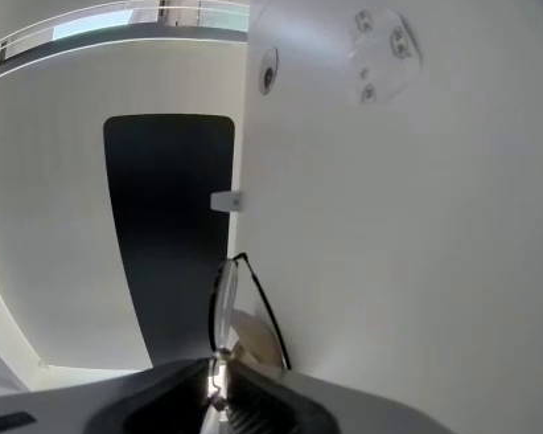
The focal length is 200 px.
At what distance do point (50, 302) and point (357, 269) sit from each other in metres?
0.939

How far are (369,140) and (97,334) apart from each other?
38.08 inches

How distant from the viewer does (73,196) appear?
0.396 m

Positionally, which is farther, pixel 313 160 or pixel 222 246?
pixel 222 246

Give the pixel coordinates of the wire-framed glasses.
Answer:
(222, 307)

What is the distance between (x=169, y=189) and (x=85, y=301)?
1.917ft

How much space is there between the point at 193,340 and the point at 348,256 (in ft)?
1.736

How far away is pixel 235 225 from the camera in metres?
0.417

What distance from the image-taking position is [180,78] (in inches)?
17.52

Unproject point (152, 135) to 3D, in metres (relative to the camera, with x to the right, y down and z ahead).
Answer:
(-0.195, -0.150, 0.303)

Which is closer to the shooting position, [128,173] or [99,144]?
[128,173]

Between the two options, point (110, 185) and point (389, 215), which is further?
point (110, 185)

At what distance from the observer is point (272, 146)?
0.263 m

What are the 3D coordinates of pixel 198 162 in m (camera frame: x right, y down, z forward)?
(-0.128, -0.104, 0.350)

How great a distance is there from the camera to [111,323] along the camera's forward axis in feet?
1.696

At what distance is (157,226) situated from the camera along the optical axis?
348 millimetres

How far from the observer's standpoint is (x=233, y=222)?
0.414 meters

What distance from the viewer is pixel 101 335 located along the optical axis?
1.670 feet
